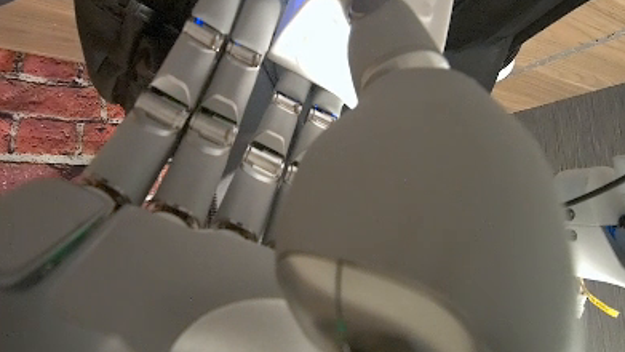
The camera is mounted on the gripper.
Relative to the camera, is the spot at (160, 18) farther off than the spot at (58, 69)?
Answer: nope
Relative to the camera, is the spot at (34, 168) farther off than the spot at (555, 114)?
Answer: nope
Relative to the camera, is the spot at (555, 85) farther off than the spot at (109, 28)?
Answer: yep
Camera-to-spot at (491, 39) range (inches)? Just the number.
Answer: 11.9
